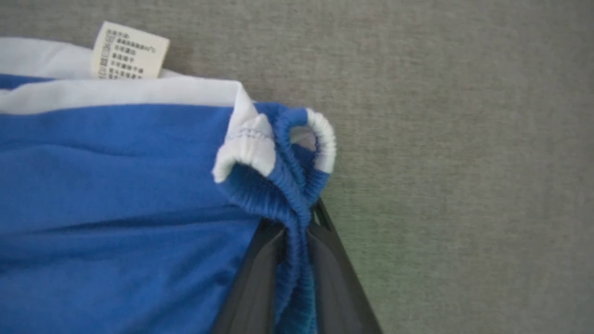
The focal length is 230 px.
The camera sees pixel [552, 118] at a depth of 11.4 centimetres.
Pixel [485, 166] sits 11.0 centimetres from the camera.
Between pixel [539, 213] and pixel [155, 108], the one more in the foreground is pixel [155, 108].
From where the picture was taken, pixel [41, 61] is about 9.1 centimetres away.
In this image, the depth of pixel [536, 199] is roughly 11.4 centimetres.
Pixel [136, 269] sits 9.9 centimetres from the camera.
